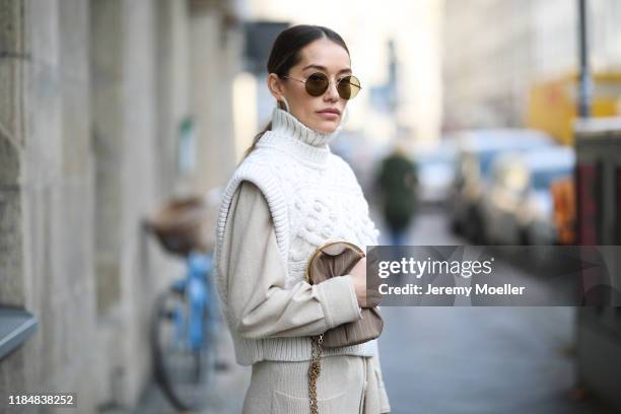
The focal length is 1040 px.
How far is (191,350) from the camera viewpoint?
7.48 metres

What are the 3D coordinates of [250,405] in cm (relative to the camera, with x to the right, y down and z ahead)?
(-16, 54, 281)

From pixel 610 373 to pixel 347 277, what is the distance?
4.55 meters

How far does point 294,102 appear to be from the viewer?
278 centimetres

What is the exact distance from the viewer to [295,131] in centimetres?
279

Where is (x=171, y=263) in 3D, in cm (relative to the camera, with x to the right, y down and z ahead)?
(-130, 53, 978)

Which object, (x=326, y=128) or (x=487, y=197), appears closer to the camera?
(x=326, y=128)

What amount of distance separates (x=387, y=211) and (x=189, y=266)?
6.95 m

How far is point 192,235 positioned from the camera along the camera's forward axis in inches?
298

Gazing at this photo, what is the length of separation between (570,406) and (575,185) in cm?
156

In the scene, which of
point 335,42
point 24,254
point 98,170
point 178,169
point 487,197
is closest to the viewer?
point 335,42

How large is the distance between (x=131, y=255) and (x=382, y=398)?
4.52 m

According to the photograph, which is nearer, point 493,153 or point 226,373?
point 226,373

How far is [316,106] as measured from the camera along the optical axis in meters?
2.75

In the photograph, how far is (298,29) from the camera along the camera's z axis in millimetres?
2770

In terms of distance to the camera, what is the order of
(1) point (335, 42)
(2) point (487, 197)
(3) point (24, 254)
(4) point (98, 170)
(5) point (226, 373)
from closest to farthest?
(1) point (335, 42) → (3) point (24, 254) → (4) point (98, 170) → (5) point (226, 373) → (2) point (487, 197)

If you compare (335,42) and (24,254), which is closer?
(335,42)

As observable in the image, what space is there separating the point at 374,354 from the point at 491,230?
1562 cm

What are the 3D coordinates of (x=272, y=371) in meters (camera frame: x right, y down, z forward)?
(-0.10, 0.43, 2.75)

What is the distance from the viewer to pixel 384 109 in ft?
107

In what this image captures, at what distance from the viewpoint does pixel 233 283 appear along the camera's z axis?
2637mm

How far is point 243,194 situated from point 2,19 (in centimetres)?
187

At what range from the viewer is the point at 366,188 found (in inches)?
1421
